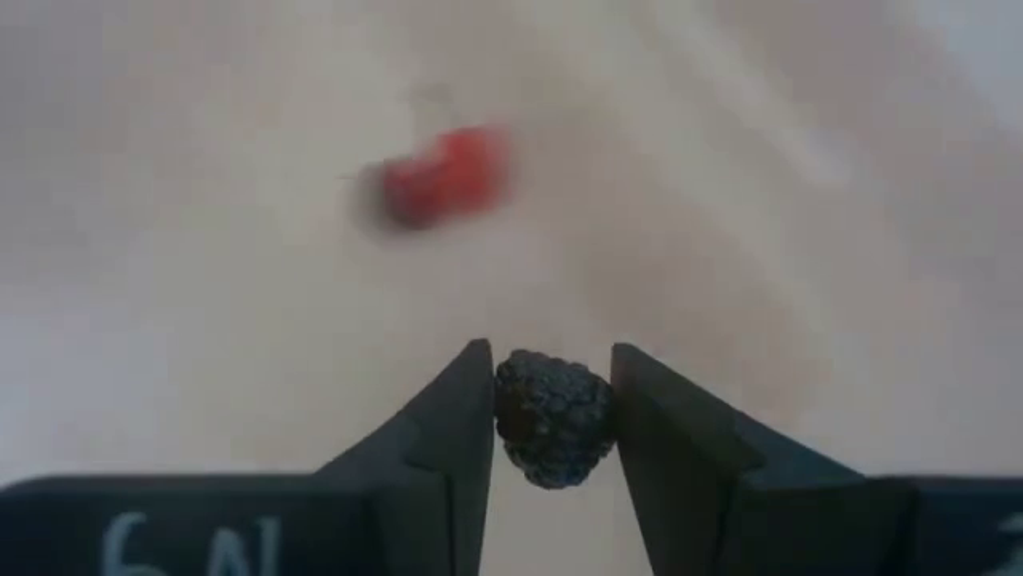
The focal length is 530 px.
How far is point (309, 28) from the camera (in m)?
0.206
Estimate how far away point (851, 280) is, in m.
0.182
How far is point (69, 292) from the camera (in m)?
0.209
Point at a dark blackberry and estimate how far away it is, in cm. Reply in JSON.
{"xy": [553, 418], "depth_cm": 9.8}
